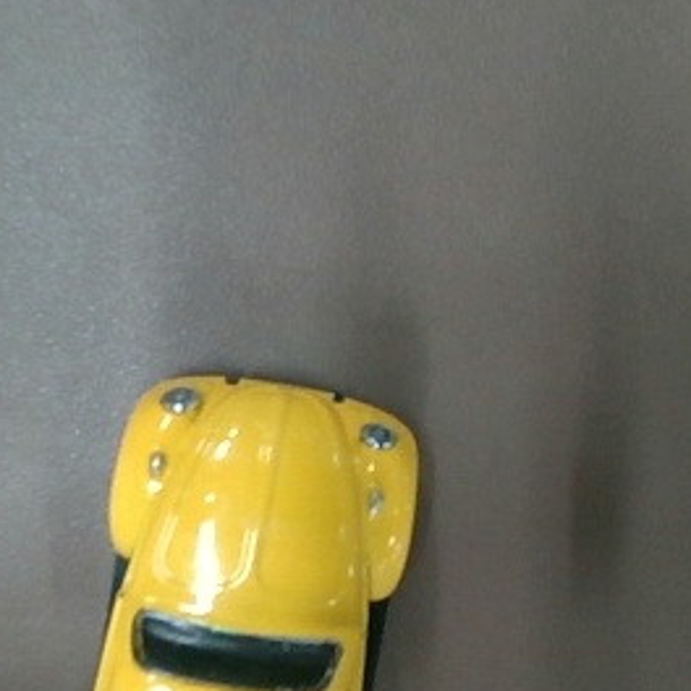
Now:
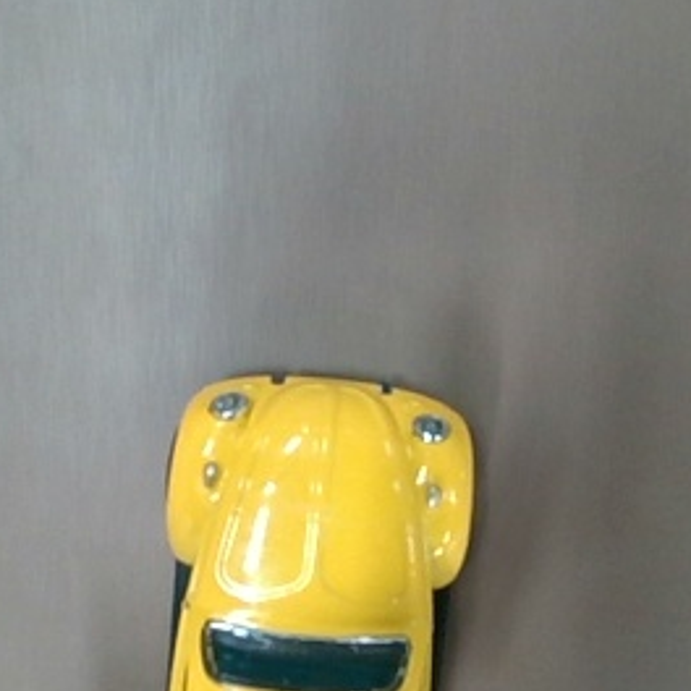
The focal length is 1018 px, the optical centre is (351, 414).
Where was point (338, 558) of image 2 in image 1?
moved
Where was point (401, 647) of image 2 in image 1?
moved
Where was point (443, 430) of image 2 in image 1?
moved
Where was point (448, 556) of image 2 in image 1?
moved
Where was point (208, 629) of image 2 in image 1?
moved
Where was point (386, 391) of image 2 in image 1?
moved
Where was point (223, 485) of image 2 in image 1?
moved
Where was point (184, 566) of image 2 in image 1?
moved
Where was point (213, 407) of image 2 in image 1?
moved
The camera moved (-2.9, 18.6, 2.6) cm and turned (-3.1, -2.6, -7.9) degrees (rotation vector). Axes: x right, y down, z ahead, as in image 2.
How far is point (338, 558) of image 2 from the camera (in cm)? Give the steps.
Match in image 1: it moved, so can't triangulate
Depth by eye ≈ 14.2 cm
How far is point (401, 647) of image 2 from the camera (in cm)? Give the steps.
Match in image 1: it moved, so can't triangulate
Depth by eye ≈ 14.3 cm
